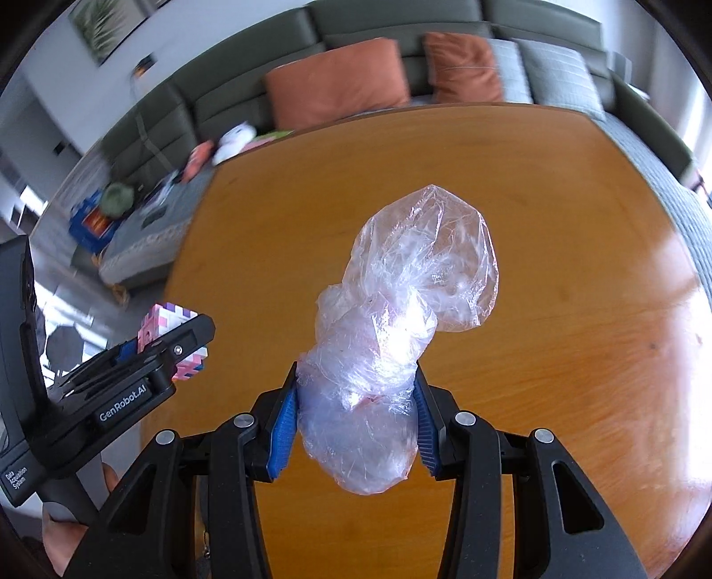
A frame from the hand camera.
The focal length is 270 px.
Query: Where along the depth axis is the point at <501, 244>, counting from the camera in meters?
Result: Depth: 0.23 metres.
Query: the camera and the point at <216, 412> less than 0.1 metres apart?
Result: No.
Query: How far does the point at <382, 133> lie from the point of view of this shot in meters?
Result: Its depth is about 0.36 metres.
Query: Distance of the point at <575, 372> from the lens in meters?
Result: Approximately 0.16 metres.
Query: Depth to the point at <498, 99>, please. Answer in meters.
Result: 0.71 metres, roughly.
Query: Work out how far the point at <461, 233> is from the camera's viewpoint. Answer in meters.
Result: Estimated at 0.11 metres.
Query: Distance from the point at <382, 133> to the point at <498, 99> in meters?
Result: Looks like 0.77 metres.
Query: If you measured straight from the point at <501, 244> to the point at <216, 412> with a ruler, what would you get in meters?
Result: I get 0.32 metres.
